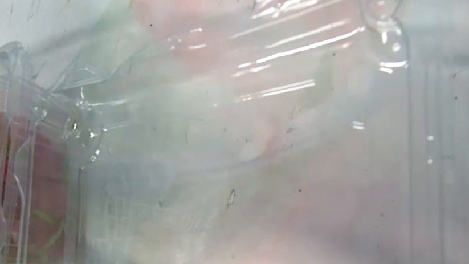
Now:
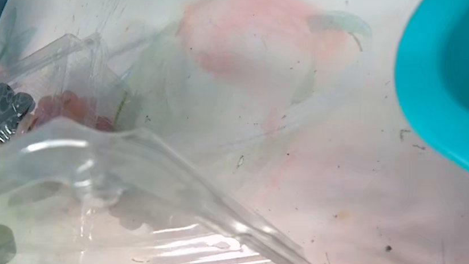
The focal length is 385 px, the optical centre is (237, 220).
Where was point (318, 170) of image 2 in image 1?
[349, 218]
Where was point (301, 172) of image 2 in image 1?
[322, 220]
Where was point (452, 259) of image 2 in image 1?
out of view
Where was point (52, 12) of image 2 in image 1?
out of view
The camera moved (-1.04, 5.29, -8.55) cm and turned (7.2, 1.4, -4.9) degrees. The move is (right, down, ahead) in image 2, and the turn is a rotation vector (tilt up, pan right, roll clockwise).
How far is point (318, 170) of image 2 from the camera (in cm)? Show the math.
In image 1: (349, 218)
Lens distortion: small
With the camera's turn undone = (349, 218) rotated by (-7.2, -1.4, 4.9) degrees = (337, 276)
Shift in y = 276 - 170 = 106 px
Pixels from centre = 276 - 220 = 56 px
Depth = (focal length × move down - pixels from centre × move ahead) / shift = (385 × 5.29 - 56 × (-8.55)) / 106 = (2036.65 - (-478.8)) / 106 = 2515.45 / 106 = 23.7 cm
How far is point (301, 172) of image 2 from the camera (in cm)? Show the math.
In image 1: (322, 220)
Lens distortion: small
With the camera's turn undone = (322, 220) rotated by (-7.2, -1.4, 4.9) degrees = (311, 275)
Shift in y = 275 - 172 = 103 px
Pixels from centre = 275 - 220 = 55 px
Depth = (focal length × move down - pixels from centre × move ahead) / shift = (385 × 5.29 - 55 × (-8.55)) / 103 = (2036.65 - (-470.25)) / 103 = 2506.9 / 103 = 24.3 cm
